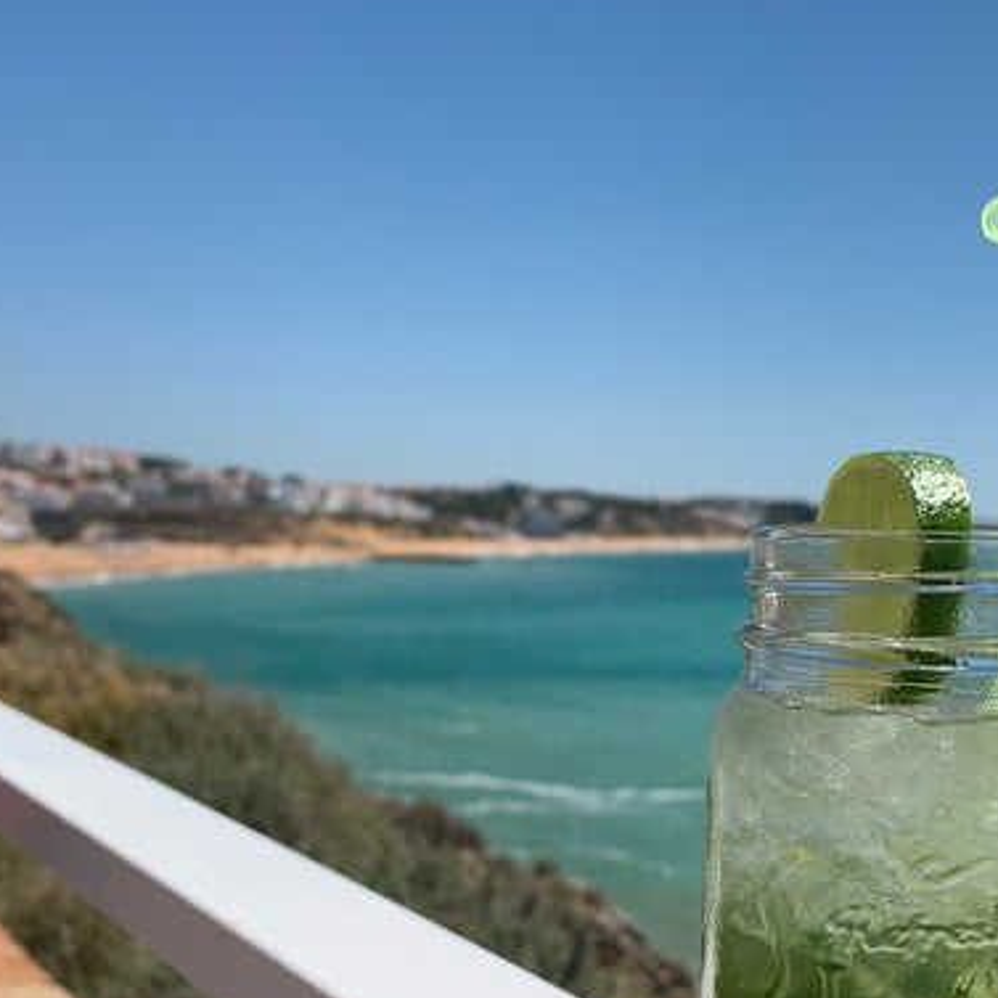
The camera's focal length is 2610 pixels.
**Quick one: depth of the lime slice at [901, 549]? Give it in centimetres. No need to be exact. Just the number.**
43

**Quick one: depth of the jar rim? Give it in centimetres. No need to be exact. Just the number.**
43

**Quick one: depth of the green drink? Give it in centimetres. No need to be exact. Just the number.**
41

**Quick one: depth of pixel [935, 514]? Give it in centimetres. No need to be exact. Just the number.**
43

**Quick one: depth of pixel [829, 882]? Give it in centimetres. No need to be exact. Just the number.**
42

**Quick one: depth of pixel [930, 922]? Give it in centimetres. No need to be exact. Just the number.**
41

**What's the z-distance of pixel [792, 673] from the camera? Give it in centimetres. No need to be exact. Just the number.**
44

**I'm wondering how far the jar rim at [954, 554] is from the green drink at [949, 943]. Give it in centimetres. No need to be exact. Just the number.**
6

